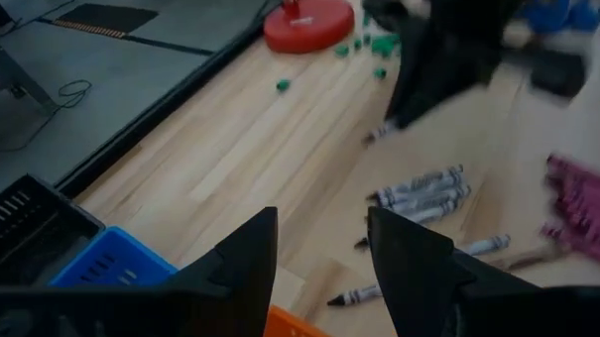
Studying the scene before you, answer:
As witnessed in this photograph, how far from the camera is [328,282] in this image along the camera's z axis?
251 mm

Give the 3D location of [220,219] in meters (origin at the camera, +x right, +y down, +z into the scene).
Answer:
(-0.077, 0.049, 0.311)

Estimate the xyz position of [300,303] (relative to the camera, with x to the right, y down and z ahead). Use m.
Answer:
(0.000, 0.103, 0.245)

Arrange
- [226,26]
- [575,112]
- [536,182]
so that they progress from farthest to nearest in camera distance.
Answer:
[226,26] → [575,112] → [536,182]

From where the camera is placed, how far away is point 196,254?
291 millimetres

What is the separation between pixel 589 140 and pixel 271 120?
1.046ft

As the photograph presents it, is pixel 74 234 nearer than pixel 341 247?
No

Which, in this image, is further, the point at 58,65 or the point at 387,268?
the point at 58,65

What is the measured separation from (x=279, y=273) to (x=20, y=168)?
2.289 metres

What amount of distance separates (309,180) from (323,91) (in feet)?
0.480

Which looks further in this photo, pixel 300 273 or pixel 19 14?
pixel 19 14

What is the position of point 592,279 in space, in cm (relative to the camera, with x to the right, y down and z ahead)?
(20.0, 7.6, 21.9)

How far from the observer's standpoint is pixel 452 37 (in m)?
0.242

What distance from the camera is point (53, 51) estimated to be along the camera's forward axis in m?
3.030

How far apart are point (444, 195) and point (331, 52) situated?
0.290 metres

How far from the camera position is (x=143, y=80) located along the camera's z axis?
229.7cm

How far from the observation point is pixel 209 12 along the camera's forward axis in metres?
2.905

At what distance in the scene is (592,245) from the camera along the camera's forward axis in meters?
0.227

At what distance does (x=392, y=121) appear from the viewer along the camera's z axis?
278 mm

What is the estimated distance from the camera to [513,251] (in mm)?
240

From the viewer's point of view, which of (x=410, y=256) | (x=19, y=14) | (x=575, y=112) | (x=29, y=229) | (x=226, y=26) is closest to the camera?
(x=410, y=256)

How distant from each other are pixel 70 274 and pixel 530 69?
0.351 metres

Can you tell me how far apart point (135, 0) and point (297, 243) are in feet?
13.819
